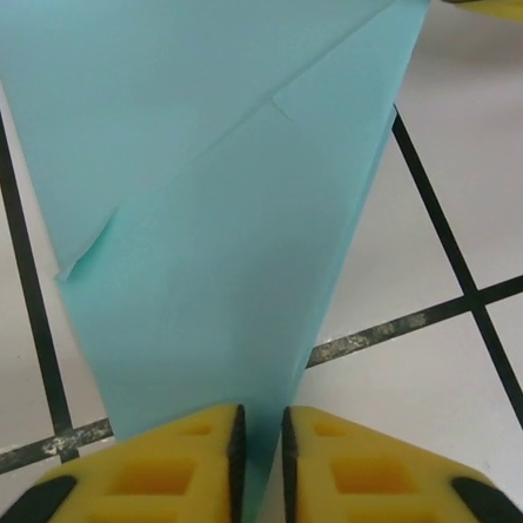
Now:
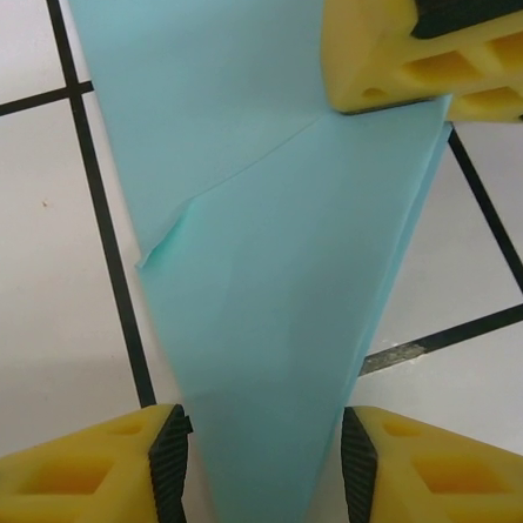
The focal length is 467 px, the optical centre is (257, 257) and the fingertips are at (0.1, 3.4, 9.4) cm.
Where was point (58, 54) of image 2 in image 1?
out of view
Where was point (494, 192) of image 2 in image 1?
[436, 180]
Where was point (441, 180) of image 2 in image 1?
[384, 168]
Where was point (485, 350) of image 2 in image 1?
[423, 345]
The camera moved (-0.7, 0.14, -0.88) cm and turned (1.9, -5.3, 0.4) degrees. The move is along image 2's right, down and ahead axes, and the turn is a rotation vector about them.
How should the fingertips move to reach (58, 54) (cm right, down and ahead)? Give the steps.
In image 1: out of view, so can't triangulate
Estimated depth ≈ 14.1 cm
Right of the camera = (x − centre x) × depth ÷ focal length = (58 − 257) × 14.1 ÷ 467 = -6.0 cm
Down from the camera = (y − centre y) × depth ÷ focal length = (54 − 257) × 14.1 ÷ 467 = -6.1 cm
Offset = (right, down, depth) − fingertips = (-6.0, -6.1, 14.1) − (0.1, 3.4, 9.4) = (-6.1, -9.5, 4.7) cm
Between the fingers? no
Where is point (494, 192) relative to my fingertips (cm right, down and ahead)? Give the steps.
In image 1: (436, 180)
Lens distortion: small
Without the rotation = (436, 180) rotated by (-1.9, 5.3, -0.4) degrees = (486, 192)
Shift in x = 486 − 494 = -8 px, too small to triangulate
Estimated depth ≈ 12.7 cm
Right of the camera = (x − centre x) × depth ÷ focal length = (494 − 257) × 12.7 ÷ 467 = 6.4 cm
Down from the camera = (y − centre y) × depth ÷ focal length = (192 − 257) × 12.7 ÷ 467 = -1.8 cm
Offset = (right, down, depth) − fingertips = (6.4, -1.8, 12.7) − (0.1, 3.4, 9.4) = (6.3, -5.2, 3.3) cm
Between the fingers? no
